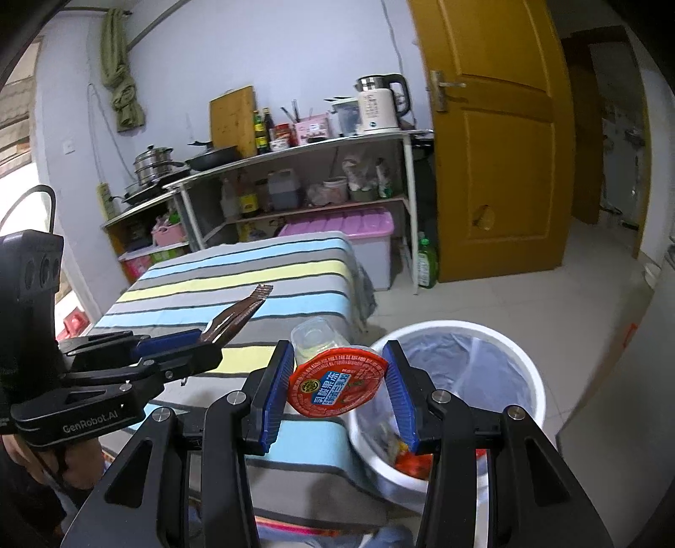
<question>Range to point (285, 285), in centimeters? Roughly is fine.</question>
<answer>About 42 cm.</answer>
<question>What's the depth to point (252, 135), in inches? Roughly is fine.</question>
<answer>46 in from the camera.</answer>
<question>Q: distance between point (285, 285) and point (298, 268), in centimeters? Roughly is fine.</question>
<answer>Around 6 cm.</answer>
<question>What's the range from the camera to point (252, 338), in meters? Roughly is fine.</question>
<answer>About 0.33 m from the camera.</answer>
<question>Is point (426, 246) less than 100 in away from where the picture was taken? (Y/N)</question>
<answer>Y</answer>
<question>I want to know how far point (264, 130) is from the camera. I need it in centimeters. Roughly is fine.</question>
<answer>Its depth is about 118 cm.</answer>
